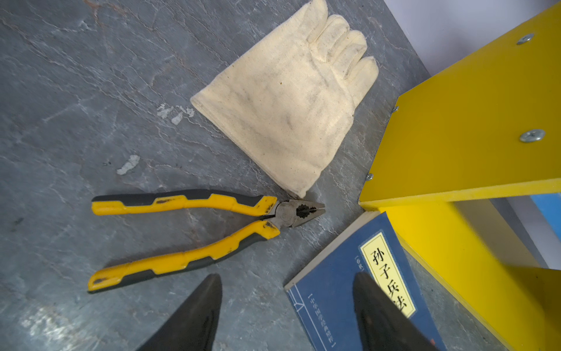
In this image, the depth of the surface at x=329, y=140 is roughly 22.3 cm.
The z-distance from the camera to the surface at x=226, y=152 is 17.8 cm.
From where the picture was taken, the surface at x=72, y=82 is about 13.9 cm away.
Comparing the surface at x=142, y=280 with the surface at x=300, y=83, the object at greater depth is the surface at x=300, y=83.
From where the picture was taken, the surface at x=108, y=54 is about 15.1 cm away.
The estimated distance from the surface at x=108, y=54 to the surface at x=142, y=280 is 15.8 cm.
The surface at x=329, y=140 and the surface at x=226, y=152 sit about 11.4 cm from each other.
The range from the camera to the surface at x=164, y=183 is 15.2 cm.
